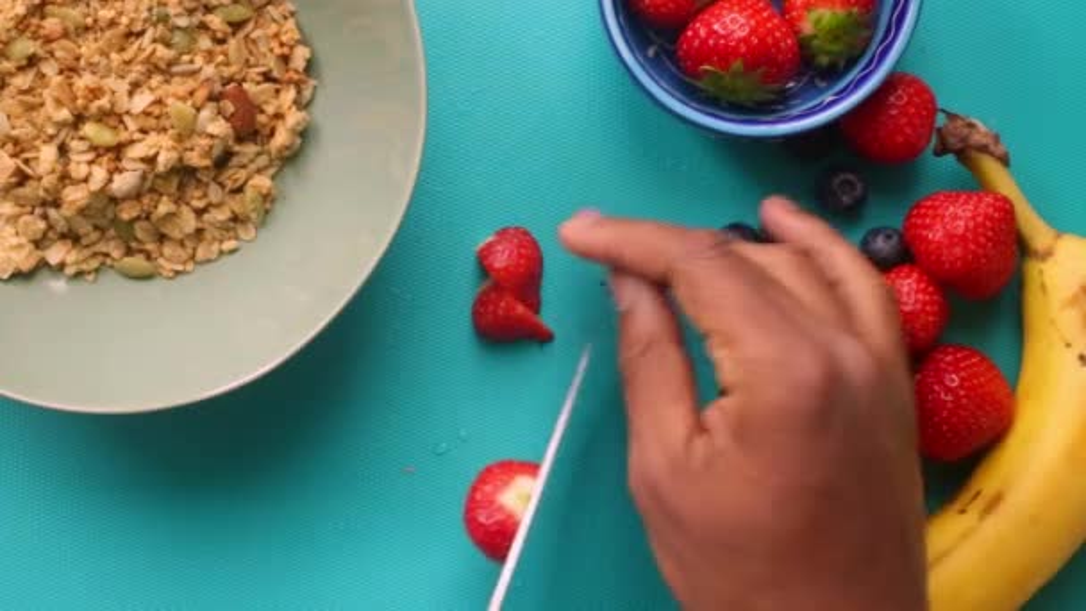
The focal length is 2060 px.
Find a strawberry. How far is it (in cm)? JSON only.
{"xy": [965, 240], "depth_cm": 62.2}
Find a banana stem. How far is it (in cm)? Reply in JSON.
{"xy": [1011, 190], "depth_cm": 63.8}
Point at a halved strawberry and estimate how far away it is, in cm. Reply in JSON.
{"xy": [499, 504], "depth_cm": 62.6}
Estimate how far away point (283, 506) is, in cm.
65.3
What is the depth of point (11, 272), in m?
0.617
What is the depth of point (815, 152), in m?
0.653
